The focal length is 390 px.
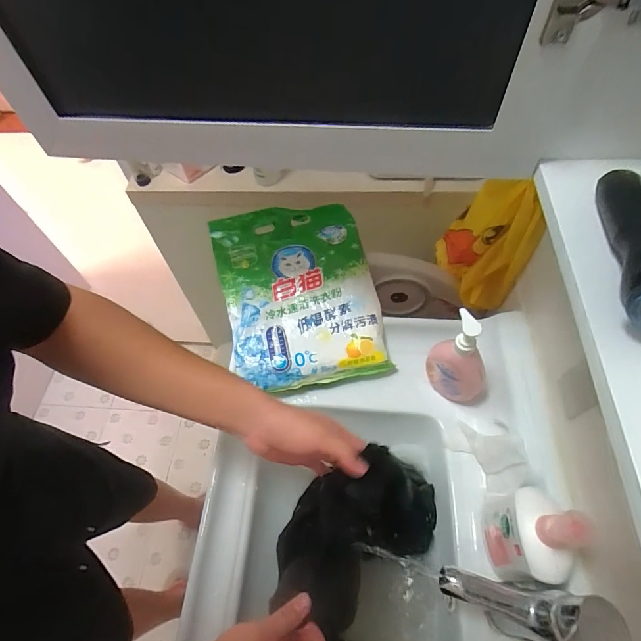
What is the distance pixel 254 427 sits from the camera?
0.392 m

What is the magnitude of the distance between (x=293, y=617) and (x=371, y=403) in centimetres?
32.2

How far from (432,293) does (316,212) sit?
27.5 centimetres

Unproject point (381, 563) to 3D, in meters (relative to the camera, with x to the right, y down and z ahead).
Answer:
(0.093, 0.373, 0.590)

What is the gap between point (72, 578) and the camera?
567 mm

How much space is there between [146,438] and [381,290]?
1092 mm

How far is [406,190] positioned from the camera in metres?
0.847

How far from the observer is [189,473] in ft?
4.336

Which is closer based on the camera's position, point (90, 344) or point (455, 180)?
point (90, 344)

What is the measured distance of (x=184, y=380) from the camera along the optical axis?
0.394 meters

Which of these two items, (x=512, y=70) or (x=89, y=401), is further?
(x=89, y=401)

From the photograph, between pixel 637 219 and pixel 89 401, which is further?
pixel 89 401

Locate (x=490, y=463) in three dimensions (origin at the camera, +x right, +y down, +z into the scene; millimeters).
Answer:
(241, 204, 558)

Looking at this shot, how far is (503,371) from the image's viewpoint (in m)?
0.625

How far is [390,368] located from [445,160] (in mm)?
357

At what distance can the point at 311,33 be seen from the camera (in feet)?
0.641

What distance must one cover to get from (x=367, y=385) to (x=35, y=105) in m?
0.562

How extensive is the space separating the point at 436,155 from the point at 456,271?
397 millimetres

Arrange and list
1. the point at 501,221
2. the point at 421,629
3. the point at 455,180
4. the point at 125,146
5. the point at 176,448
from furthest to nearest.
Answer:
the point at 176,448 > the point at 455,180 > the point at 501,221 > the point at 421,629 > the point at 125,146

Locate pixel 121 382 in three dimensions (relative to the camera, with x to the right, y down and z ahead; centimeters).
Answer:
(-20.5, 6.5, 39.2)

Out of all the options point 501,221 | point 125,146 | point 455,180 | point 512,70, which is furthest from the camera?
point 455,180

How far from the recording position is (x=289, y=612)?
382 mm

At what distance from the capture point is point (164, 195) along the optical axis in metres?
0.859
